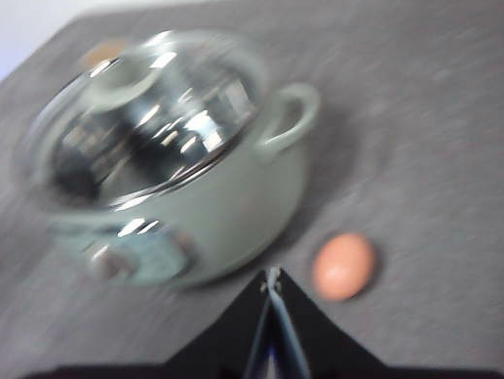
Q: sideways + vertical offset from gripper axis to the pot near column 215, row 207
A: left: 4.2 cm; down: 5.6 cm
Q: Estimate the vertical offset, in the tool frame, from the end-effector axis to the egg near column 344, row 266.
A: down: 10.6 cm
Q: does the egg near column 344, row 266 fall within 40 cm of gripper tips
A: yep
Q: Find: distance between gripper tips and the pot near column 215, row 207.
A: about 20.4 cm
